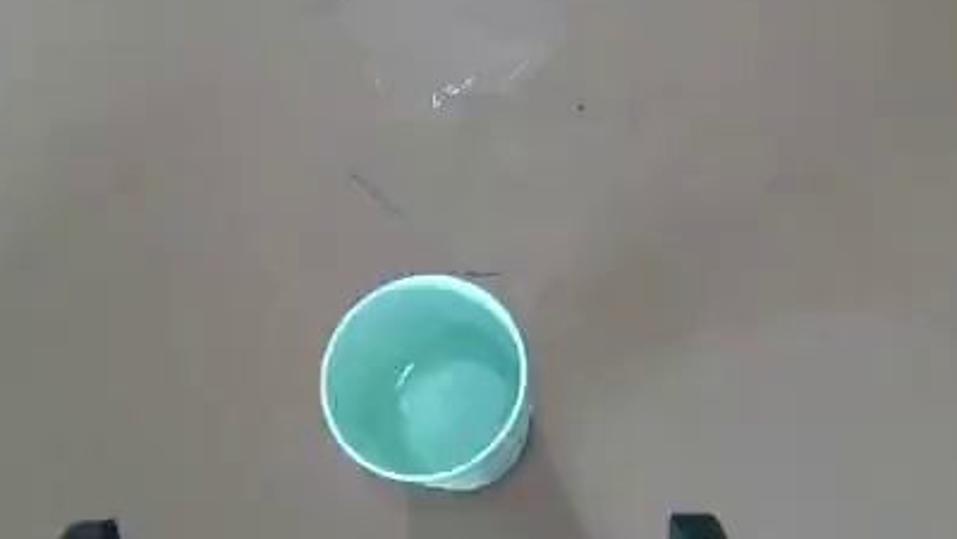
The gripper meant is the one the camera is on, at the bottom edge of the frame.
[request] camera to the cup seen at (x=427, y=377) distance pls
[reply] 41.4 cm
